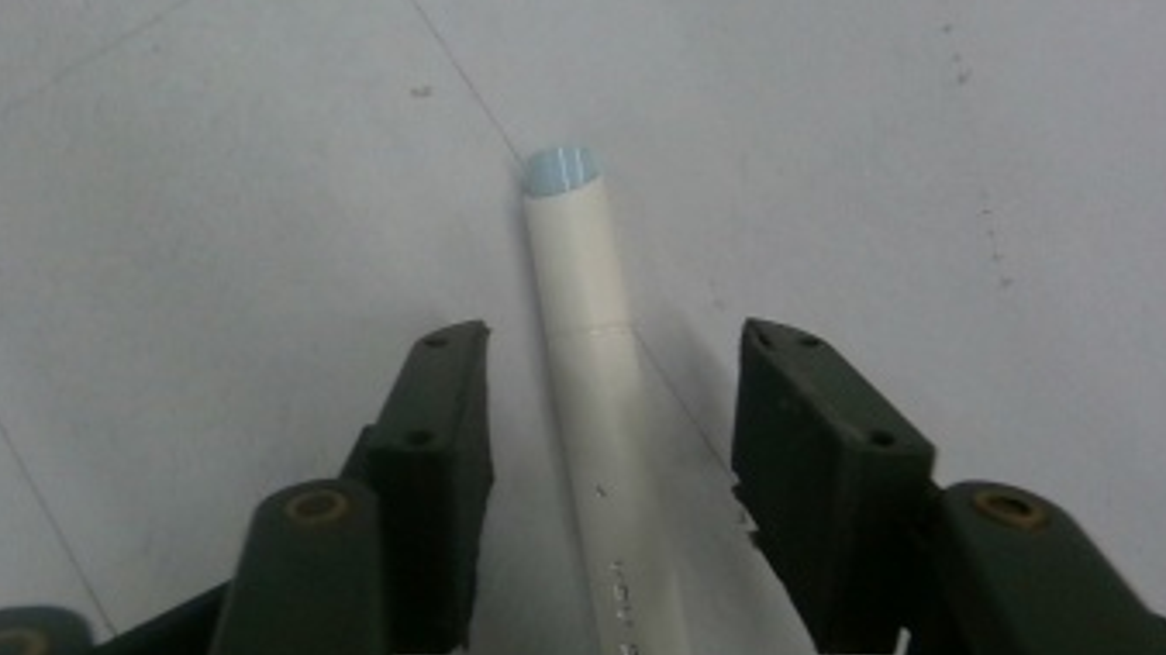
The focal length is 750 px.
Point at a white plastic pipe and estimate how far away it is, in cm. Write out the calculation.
Pixel: (601, 429)
Edges: (562, 462), (647, 448)
Size in the image = sqrt((647 - 562)**2 + (462 - 448)**2) = 86 px
Actual size ~ 1.3 cm
Distance from the camera = focal length * actual size / size in the image = 750 * 1.3 / 86 = 11.3 cm
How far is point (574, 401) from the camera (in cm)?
11.5
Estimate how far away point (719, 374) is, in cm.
12.1
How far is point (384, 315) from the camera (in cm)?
12.1
